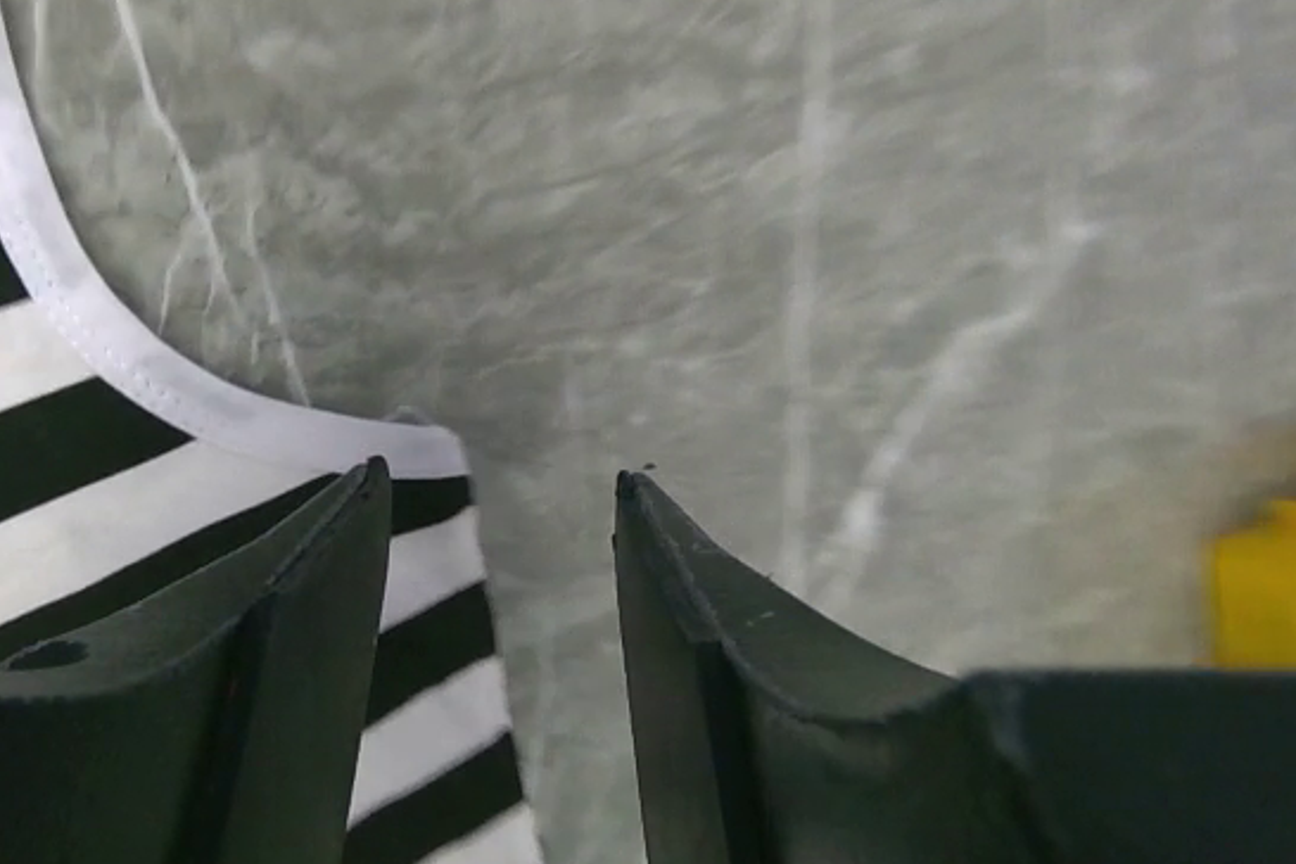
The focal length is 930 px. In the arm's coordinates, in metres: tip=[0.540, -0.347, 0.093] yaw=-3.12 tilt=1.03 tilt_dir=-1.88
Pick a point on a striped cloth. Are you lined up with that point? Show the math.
Striped cloth: at (10, 466)
Going straight down, the gripper lands at: (368, 472)
Gap right in the image ≈ -0.073 m
Gap up in the image ≈ 0.002 m
Image right, in the arm's axes = (cos(yaw), sin(yaw)) = (cos(-3.12), sin(-3.12)) = (-1.000, -0.022)
Image up, in the arm's axes = (-sin(yaw), cos(yaw)) = (0.022, -1.000)
Move = gap right × image right + gap up × image up = -0.073 × (-1.000, -0.022) + 0.002 × (0.022, -1.000) = (0.073, 0.000) m
Goal = tip + move = (0.540, -0.347) + (0.073, 0.000) = (0.613, -0.347) m
Distance to move = √(0.073² + 0.000²) = 0.073 m
Lined up (within 0.02 m)? 0.073 ≥ 0.02, so no
